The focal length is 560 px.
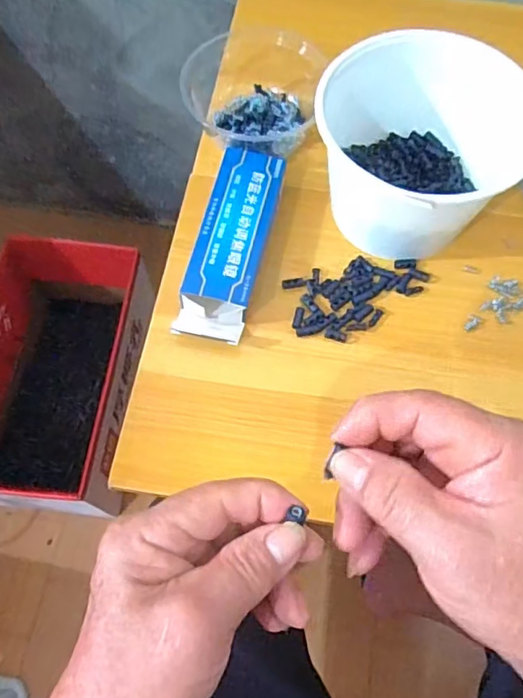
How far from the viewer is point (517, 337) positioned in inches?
18.11

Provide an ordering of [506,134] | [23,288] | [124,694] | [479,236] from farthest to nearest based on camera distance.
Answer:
[23,288] → [479,236] → [506,134] → [124,694]

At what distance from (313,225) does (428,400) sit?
31.4 cm

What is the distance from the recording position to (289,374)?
0.45 meters

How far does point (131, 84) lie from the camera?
835 mm

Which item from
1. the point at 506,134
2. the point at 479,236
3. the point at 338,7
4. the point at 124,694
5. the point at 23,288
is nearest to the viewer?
the point at 124,694

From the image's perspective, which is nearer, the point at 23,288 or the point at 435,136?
the point at 435,136

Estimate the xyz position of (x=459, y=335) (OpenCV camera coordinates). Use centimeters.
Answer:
(16.4, -1.1, 46.1)

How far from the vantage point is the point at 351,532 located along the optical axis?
0.801ft

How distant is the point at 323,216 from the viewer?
513mm

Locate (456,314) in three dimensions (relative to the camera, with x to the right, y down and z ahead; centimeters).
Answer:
(16.4, -2.9, 46.9)

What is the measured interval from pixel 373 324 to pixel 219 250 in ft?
0.47

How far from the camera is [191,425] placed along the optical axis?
435 mm

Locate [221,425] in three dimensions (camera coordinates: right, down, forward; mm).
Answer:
(-31, 60, 436)

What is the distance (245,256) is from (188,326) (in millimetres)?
74

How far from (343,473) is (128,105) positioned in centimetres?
80.3

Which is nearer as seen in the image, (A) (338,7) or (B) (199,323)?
(B) (199,323)

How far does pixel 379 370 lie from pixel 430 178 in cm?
19.1

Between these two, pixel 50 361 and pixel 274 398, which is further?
pixel 50 361

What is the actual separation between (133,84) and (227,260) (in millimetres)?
524

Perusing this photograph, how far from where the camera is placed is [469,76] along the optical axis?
1.450 ft

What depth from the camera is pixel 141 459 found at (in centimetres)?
42.0

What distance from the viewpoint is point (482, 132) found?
0.46 m
